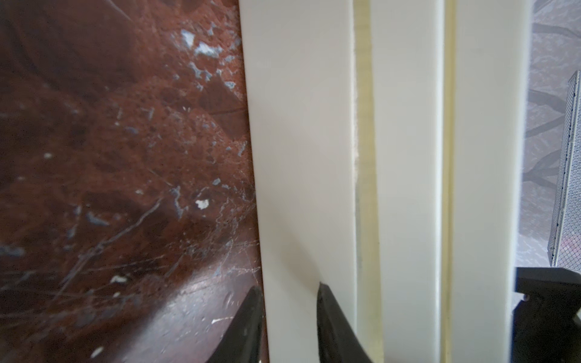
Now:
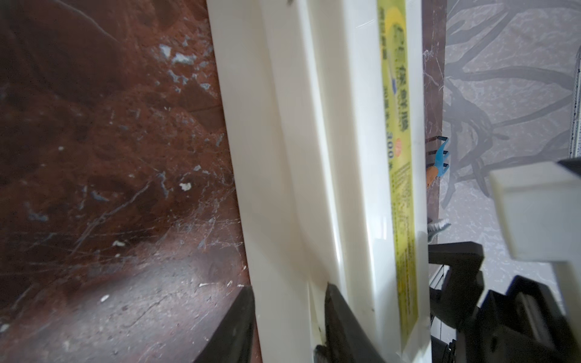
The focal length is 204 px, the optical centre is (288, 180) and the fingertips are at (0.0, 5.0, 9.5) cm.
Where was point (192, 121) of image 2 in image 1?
[214, 125]
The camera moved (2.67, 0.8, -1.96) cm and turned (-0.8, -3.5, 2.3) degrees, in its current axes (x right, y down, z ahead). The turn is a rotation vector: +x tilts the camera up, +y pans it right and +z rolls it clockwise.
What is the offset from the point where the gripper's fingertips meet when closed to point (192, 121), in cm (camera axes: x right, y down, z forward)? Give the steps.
Same point in image 1: (214, 125)
Lens distortion: small
Without the rotation = (214, 125) rotated by (0.8, 3.5, -2.3) degrees = (225, 126)
Shift in x = 225 - 192 = 33 px
Pixels from centre = 225 - 288 = -63 px
Depth = (focal length * move right - pixels from centre * move ahead) / shift = (204 * 2.67 - (-63) * (-1.96)) / 33 = (544.68 - 123.48) / 33 = 421.2 / 33 = 12.8 cm
Right of the camera: about -6.1 cm
Down from the camera: about -3.5 cm
Offset = (right, down, depth) - fingertips = (-6.1, -3.5, 12.8) - (0.0, 5.0, 9.5) = (-6.1, -8.5, 3.3) cm
Between the fingers? no
